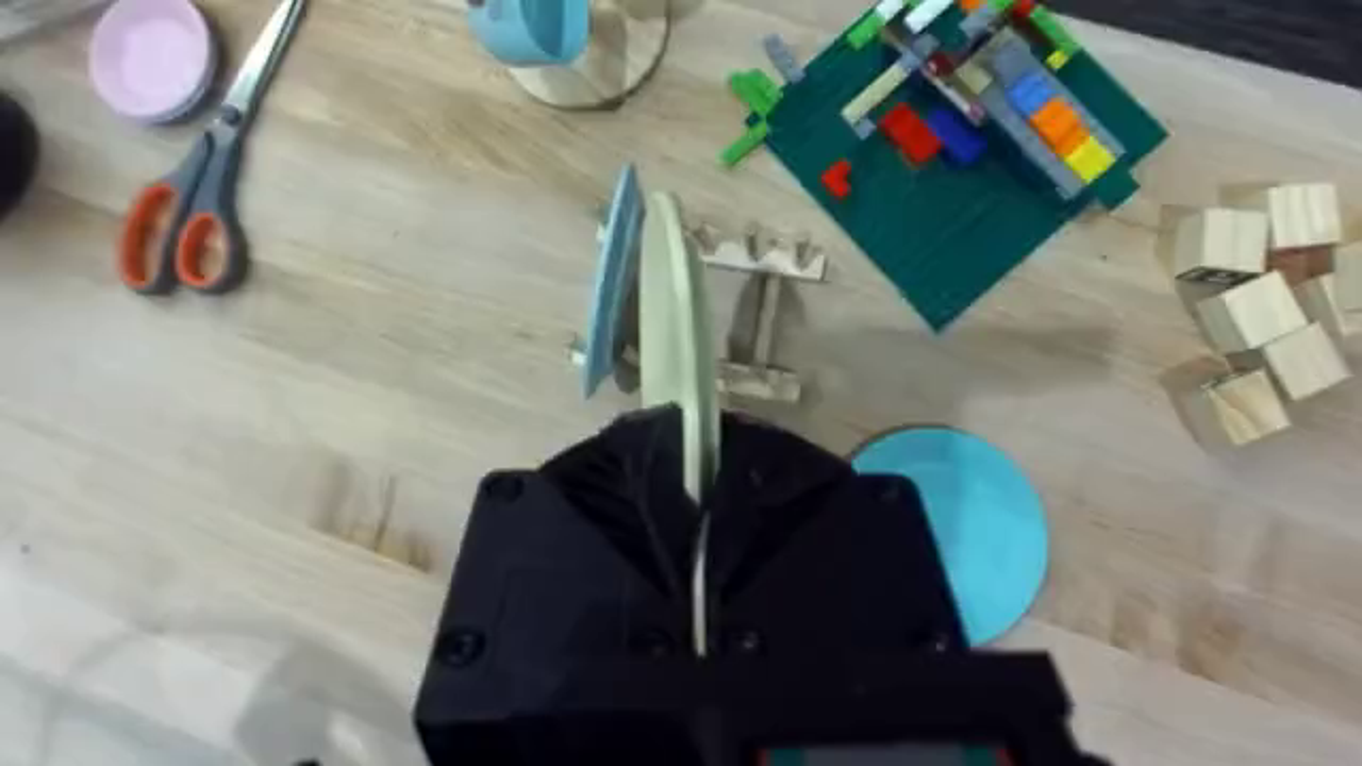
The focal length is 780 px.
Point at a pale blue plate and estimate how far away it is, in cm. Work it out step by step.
Location: (986, 513)
Edge pixels: (913, 430), (1029, 606)
Size in the image = sqrt((1029 - 913)**2 + (606 - 430)**2) = 211 px
Real size ~ 10.6 cm
Distance from the camera = focal length * real size / size in the image = 780 * 10.6 / 211 = 39.2 cm
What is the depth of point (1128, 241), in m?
0.41
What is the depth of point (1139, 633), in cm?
39.7
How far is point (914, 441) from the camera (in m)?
0.41
